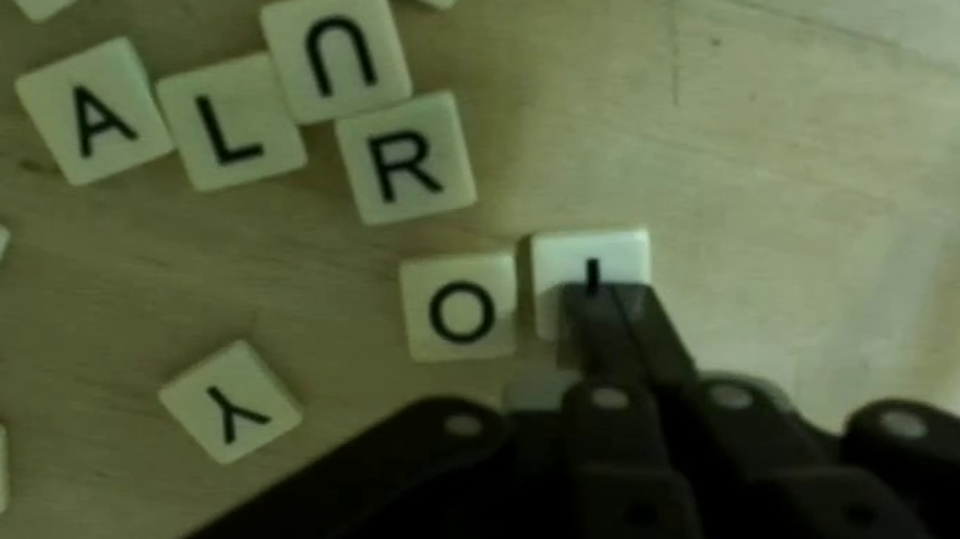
A gripper closing on one of the letter tiles needs an opening of about 18 mm.
